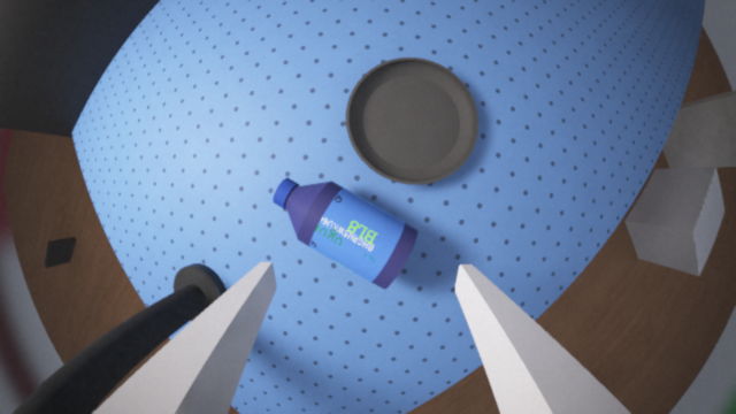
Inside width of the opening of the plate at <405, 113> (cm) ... 13.9 centimeters
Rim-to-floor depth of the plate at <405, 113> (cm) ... 1.5 centimeters
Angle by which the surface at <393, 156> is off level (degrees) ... 0 degrees
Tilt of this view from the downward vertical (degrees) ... 4 degrees
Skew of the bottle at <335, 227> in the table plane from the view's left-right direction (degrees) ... 30 degrees
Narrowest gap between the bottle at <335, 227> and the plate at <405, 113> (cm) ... 3.1 centimeters
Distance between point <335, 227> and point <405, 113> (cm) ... 15.2 centimeters
